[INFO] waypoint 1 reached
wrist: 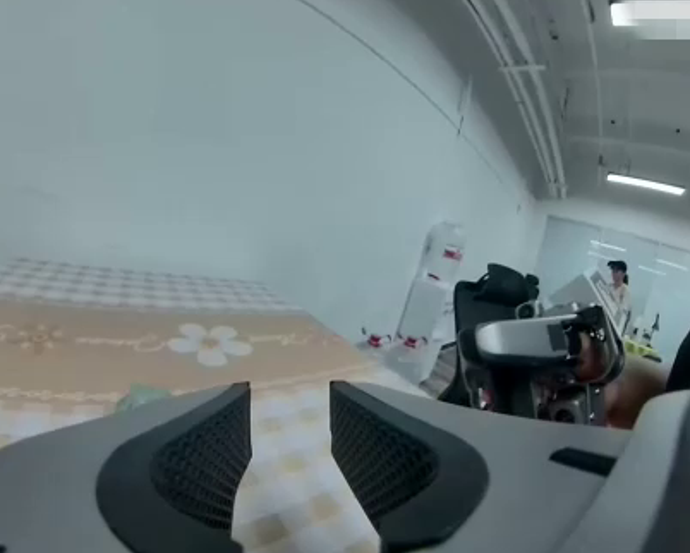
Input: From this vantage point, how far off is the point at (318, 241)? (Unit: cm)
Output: 123 cm, roughly.
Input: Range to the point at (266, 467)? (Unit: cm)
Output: Its depth is about 28 cm.
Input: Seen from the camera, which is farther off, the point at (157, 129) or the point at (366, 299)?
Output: Probably the point at (366, 299).
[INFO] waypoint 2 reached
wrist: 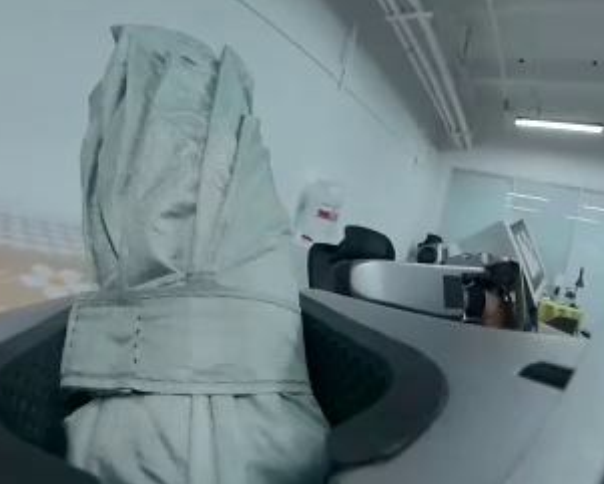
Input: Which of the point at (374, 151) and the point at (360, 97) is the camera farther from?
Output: The point at (374, 151) is farther.
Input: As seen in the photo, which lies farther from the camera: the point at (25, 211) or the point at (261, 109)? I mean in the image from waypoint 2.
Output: The point at (261, 109) lies farther out.
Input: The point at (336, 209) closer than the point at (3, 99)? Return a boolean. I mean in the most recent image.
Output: false
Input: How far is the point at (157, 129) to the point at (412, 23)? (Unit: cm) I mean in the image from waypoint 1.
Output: My estimate is 168 cm.
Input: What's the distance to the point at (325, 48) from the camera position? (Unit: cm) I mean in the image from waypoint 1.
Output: I'd say 94 cm.
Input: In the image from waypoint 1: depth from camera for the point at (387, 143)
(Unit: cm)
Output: Its depth is about 135 cm.
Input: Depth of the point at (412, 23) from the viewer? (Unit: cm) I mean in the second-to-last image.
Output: Somewhere near 123 cm.
